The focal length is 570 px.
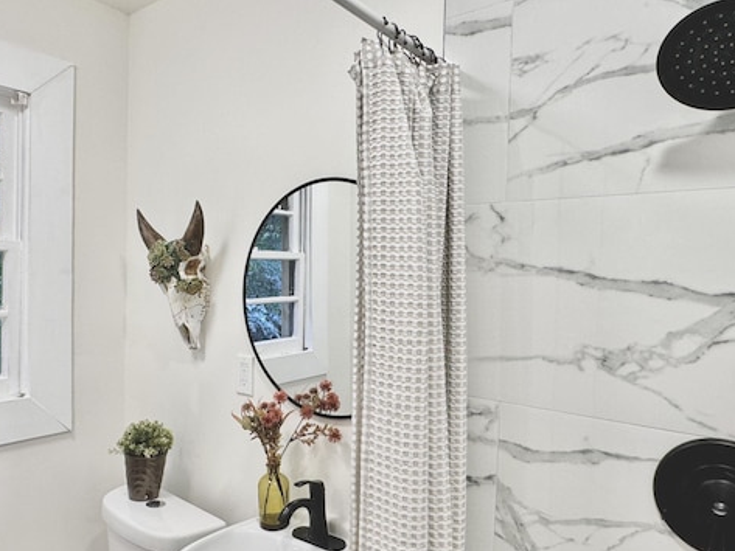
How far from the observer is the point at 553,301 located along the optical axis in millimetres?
1147

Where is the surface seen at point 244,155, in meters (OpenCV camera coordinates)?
(-0.37, -0.36, 1.70)

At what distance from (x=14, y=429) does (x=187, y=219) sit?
86 centimetres

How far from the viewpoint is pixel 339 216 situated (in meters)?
1.47

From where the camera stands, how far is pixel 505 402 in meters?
1.20

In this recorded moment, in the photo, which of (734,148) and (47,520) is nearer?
(734,148)

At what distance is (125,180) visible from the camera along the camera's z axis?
206cm

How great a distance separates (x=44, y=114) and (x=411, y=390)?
1590 millimetres

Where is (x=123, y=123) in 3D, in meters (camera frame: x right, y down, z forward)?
(-0.90, -0.56, 2.05)

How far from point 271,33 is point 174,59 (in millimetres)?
459

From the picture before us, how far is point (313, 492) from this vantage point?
1349mm

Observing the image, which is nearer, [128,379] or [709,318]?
[709,318]

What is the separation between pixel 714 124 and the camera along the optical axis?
991mm

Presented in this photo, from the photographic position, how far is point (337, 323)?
1447 millimetres

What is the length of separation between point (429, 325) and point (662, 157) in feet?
1.65

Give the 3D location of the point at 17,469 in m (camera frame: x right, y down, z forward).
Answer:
(-1.12, 0.62, 1.72)

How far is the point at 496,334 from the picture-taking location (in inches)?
47.8

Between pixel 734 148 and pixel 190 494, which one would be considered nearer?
pixel 734 148

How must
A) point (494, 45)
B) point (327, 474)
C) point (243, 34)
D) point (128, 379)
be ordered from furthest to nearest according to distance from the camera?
point (128, 379)
point (243, 34)
point (327, 474)
point (494, 45)

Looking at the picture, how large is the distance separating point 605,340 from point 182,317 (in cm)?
123

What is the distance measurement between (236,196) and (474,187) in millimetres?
786

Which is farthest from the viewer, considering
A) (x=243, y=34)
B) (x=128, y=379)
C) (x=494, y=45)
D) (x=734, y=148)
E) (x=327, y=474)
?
(x=128, y=379)

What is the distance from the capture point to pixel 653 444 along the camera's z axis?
1034 mm
